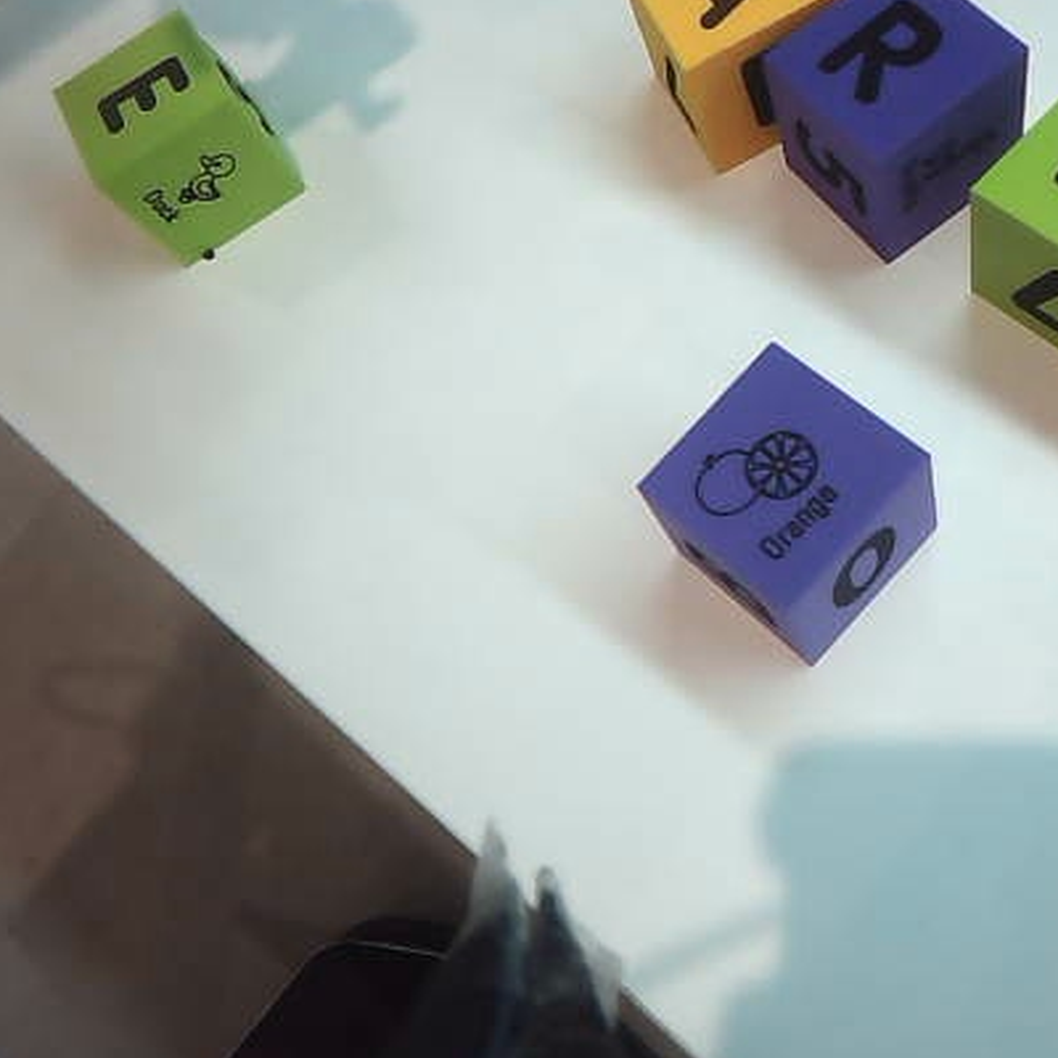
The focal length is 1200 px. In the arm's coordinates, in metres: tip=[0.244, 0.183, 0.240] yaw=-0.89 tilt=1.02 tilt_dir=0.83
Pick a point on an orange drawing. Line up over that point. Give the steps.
Orange drawing: at (781, 461)
Going straight down, the gripper lands at: (829, 1006)
Gap right in the picture ≈ 0.001 m
Gap up in the picture ≈ 0.119 m
Picture right, in the arm's axes = (cos(yaw), sin(yaw)) = (cos(-0.89), sin(-0.89)) = (0.629, -0.777)
Picture up, in the arm's axes = (-sin(yaw), cos(yaw)) = (0.777, 0.629)
Move = gap right × picture right + gap up × picture up = 0.001 × (0.629, -0.777) + 0.119 × (0.777, 0.629) = (0.093, 0.074) m
New position = tip + move = (0.244, 0.183) + (0.093, 0.074) = (0.337, 0.257) m
Length of the move = √(0.093² + 0.074²) = 0.119 m
Lined up before moving (within 0.02 m)? 0.119 ≥ 0.02, so no
